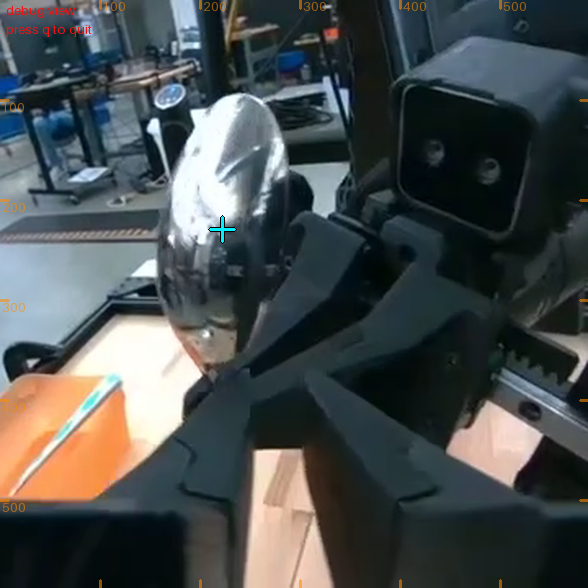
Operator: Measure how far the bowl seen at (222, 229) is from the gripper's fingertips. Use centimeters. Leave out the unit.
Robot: 7
